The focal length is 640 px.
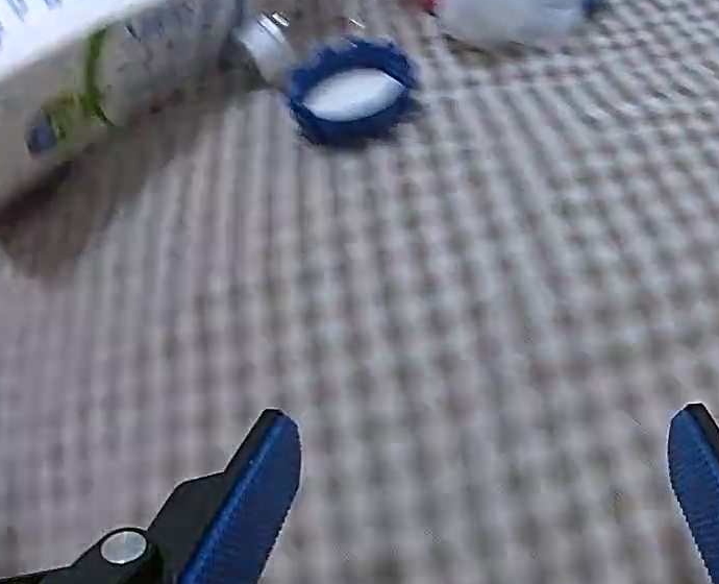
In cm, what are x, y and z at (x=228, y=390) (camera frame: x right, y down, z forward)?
(-4.3, 3.2, 20.3)

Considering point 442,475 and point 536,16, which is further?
point 536,16

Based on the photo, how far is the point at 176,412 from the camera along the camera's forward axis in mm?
204

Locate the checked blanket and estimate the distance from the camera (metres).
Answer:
[700, 205], 0.199 metres

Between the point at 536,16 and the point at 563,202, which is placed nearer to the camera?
the point at 563,202

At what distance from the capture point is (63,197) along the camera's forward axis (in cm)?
28.4

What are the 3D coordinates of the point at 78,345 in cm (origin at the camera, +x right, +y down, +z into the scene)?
(-10.9, 2.1, 23.1)

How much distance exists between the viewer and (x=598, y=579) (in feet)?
0.474

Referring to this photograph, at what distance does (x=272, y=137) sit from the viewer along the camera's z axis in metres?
0.270

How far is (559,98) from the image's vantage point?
0.247m

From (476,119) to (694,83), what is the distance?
9.7cm

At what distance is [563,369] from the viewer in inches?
7.07

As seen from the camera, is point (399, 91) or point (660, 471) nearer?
point (660, 471)

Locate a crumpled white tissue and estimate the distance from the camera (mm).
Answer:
(507, 2), 266 mm

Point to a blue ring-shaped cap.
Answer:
(353, 91)

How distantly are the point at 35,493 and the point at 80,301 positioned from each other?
0.079m

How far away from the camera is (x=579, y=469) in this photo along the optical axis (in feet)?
0.531

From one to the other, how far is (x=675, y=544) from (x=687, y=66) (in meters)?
0.205

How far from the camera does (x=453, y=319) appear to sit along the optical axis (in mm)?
198

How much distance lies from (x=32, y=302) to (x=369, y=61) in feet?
0.580
